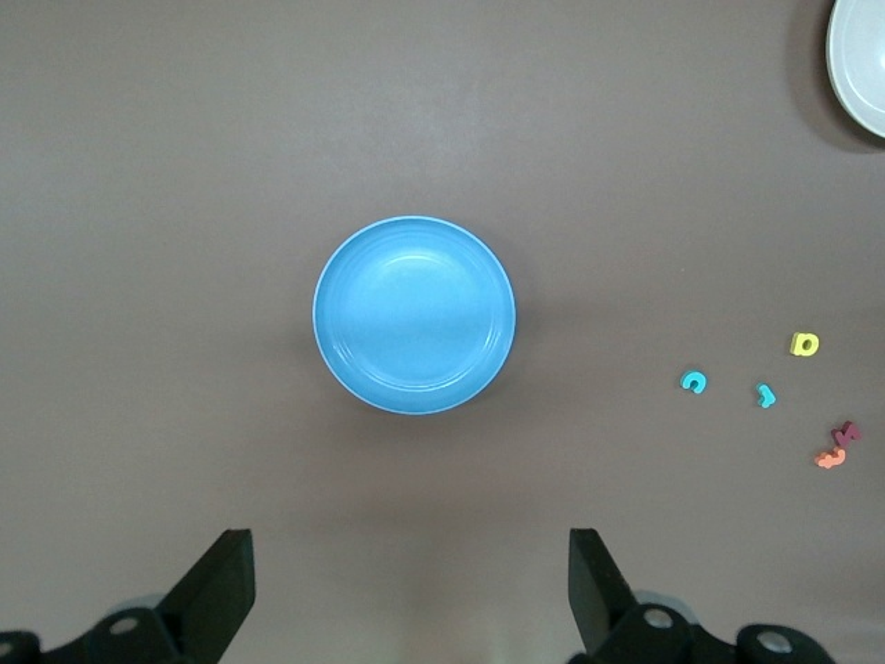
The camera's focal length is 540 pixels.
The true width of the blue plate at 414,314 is 0.20 meters.
